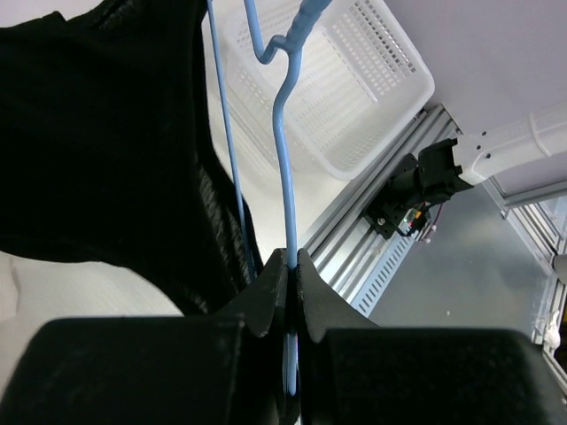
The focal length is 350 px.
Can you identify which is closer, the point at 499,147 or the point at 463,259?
the point at 499,147

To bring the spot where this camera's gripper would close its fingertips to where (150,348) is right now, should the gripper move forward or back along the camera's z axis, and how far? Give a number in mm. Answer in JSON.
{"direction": "back", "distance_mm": 117}

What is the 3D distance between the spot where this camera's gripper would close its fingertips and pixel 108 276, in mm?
311

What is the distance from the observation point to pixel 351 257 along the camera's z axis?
565mm

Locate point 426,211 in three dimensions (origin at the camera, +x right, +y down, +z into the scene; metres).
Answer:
(0.260, -0.003, 0.647)

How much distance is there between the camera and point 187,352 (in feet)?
0.105

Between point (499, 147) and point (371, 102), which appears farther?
point (371, 102)

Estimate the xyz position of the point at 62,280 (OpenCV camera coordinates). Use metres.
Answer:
(-0.236, 0.070, 0.359)

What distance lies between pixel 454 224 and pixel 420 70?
12.58 inches

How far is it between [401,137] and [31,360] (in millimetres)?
749

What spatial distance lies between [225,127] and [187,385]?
48.8cm

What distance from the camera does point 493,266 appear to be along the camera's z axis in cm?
75.5

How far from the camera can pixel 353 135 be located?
2.017 feet

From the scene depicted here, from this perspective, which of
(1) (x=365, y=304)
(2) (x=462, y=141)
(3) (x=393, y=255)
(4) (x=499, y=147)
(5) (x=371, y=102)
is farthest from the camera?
(5) (x=371, y=102)

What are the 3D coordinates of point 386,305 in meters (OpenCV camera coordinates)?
(0.164, 0.155, 0.576)

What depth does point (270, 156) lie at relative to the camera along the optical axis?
0.528 metres

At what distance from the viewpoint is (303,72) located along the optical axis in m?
0.610

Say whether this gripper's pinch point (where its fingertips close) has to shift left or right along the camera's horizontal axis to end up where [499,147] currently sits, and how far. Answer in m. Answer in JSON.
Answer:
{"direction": "right", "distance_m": 0.286}

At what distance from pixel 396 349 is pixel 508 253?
92.3 centimetres

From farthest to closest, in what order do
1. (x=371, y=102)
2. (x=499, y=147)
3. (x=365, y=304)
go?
(x=371, y=102) > (x=365, y=304) > (x=499, y=147)

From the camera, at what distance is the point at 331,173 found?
0.447 meters

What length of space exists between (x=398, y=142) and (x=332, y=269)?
325 millimetres

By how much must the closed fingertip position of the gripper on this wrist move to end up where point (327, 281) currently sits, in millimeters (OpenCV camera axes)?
(59, 85, 381)

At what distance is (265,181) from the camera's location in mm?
519

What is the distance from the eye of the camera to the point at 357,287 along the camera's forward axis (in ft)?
1.817

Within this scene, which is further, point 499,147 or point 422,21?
point 422,21
